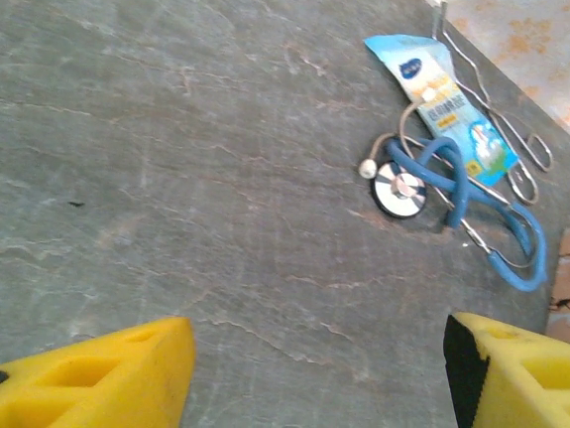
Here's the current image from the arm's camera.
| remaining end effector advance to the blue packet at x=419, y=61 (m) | 0.301 |
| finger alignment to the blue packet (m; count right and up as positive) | 0.092, 0.024 |
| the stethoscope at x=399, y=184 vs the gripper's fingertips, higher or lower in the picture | higher |
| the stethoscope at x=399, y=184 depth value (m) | 0.283 |
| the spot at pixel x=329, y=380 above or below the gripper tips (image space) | below |
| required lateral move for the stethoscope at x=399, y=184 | right |
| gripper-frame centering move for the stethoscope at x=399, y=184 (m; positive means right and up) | 0.059, -0.047 |
